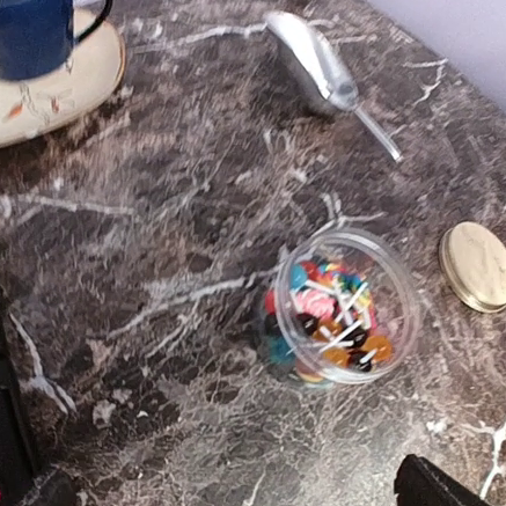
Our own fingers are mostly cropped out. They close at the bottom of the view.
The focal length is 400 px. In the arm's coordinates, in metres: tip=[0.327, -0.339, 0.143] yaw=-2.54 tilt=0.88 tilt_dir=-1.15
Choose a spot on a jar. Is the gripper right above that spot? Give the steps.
Jar: pixel (344, 278)
Spot straight below the gripper: (188, 473)
Error right in the image ≈ 0.089 m
Error up in the image ≈ 0.110 m
Image right, in the arm's axes = (cos(yaw), sin(yaw)) = (cos(-2.54), sin(-2.54)) = (-0.824, -0.566)
Image up, in the arm's axes = (-sin(yaw), cos(yaw)) = (0.566, -0.824)
Move = error right × image right + error up × image up = 0.089 × (-0.824, -0.566) + 0.110 × (0.566, -0.824) = (-0.011, -0.141) m
Goal = tip + move = (0.327, -0.339) + (-0.011, -0.141) = (0.316, -0.480) m
Length of the move = √((-0.011)² + (-0.141)²) = 0.141 m
Lined up (within 0.02 m)? 0.141 ≥ 0.02, so no
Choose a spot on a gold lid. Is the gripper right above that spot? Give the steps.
Gold lid: pixel (477, 265)
Spot straight below the gripper: (188, 473)
Error right in the image ≈ 0.237 m
Error up in the image ≈ 0.143 m
Image right, in the arm's axes = (cos(yaw), sin(yaw)) = (cos(-2.54), sin(-2.54)) = (-0.824, -0.566)
Image up, in the arm's axes = (-sin(yaw), cos(yaw)) = (0.566, -0.824)
Move = error right × image right + error up × image up = 0.237 × (-0.824, -0.566) + 0.143 × (0.566, -0.824) = (-0.114, -0.252) m
Goal = tip + move = (0.327, -0.339) + (-0.114, -0.252) = (0.213, -0.591) m
Length of the move = √((-0.114)² + (-0.252)²) = 0.277 m
Lined up (within 0.02 m)? 0.277 ≥ 0.02, so no
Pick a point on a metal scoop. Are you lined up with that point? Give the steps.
Metal scoop: pixel (323, 78)
Spot straight below the gripper: (188, 473)
Error right in the image ≈ 0.099 m
Error up in the image ≈ 0.293 m
Image right, in the arm's axes = (cos(yaw), sin(yaw)) = (cos(-2.54), sin(-2.54)) = (-0.824, -0.566)
Image up, in the arm's axes = (-sin(yaw), cos(yaw)) = (0.566, -0.824)
Move = error right × image right + error up × image up = 0.099 × (-0.824, -0.566) + 0.293 × (0.566, -0.824) = (0.084, -0.297) m
Goal = tip + move = (0.327, -0.339) + (0.084, -0.297) = (0.411, -0.636) m
Length of the move = √(0.084² + (-0.297)²) = 0.309 m
Lined up (within 0.02 m)? 0.309 ≥ 0.02, so no
